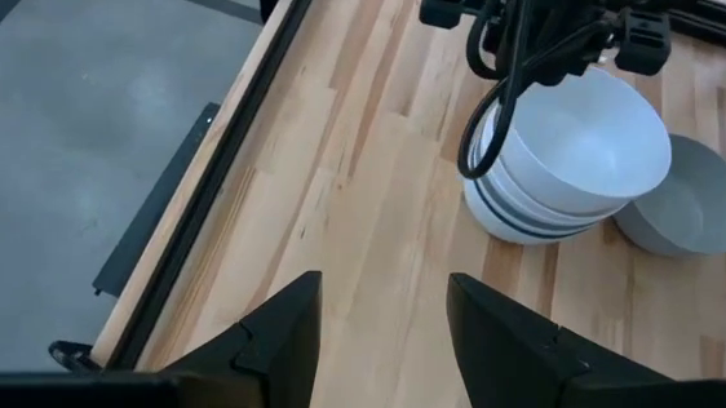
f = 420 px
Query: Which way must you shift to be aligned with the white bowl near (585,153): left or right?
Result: For the white bowl near (585,153), it's right.
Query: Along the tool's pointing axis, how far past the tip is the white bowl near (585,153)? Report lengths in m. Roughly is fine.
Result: Close to 0.32m.
